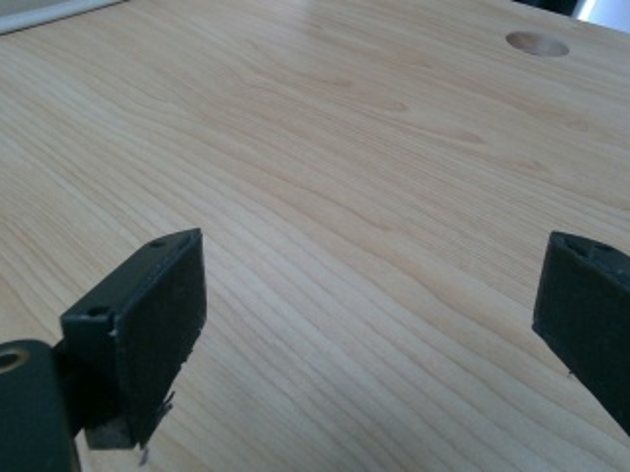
The surface at <199, 38> has a depth from the camera of 0.316 metres.
The camera is separated from the surface at <432, 156> by 0.225 metres.
The z-distance from the camera to the surface at <166, 132> is 0.230 metres.
The depth at the surface at <516, 246> is 0.182 metres.
Straight-line distance, the surface at <432, 156> to the surface at <377, 168>: 0.033 metres.
